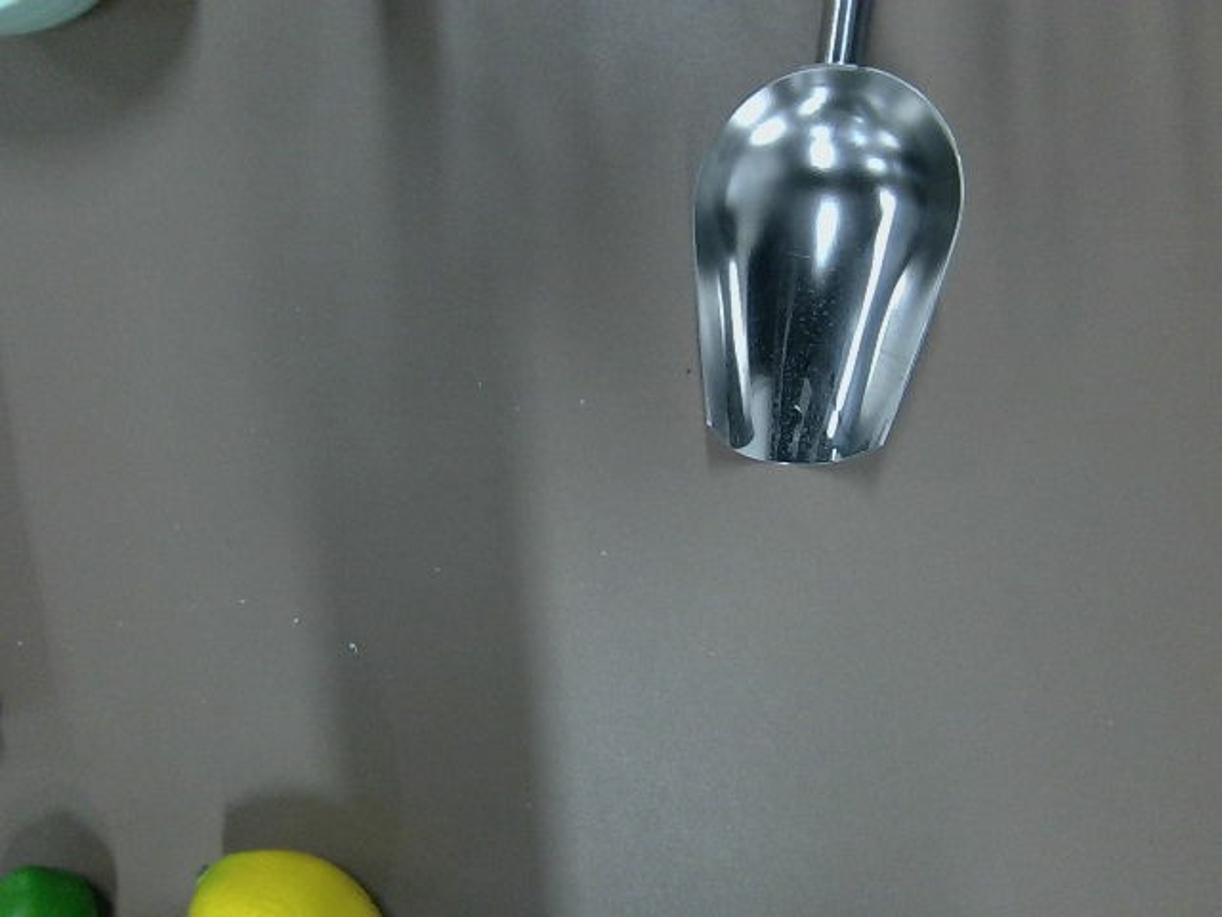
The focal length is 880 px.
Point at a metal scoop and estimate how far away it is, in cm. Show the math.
Position in the image: (829, 186)
Opposite edges: (695, 232), (955, 232)
Span in the image = 955 - 695 = 260 px
Real span ≈ 9.3 cm
Distance = focal length × real span / span in the image = 880 × 9.3 / 260 = 31.5 cm
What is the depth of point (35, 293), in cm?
37.5
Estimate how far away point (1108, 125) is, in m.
0.348
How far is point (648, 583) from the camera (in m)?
0.365
